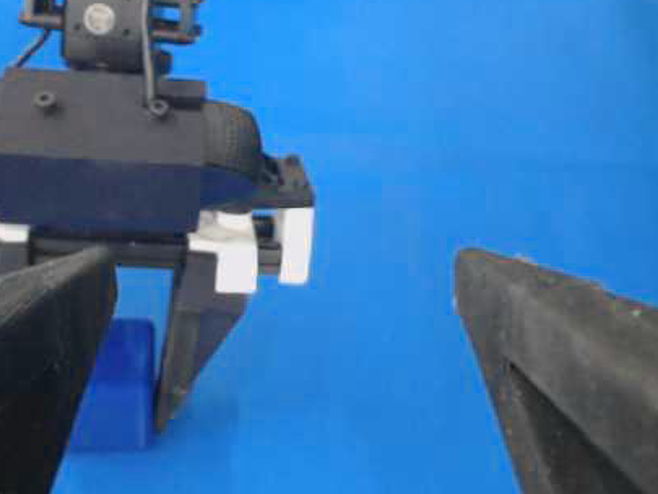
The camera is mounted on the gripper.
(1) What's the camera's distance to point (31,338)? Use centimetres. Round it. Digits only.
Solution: 12
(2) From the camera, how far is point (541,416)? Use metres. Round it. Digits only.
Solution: 0.13
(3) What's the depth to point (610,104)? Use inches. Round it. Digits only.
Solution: 25
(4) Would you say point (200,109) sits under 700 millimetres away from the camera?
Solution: yep
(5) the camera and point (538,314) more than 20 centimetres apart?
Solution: nope
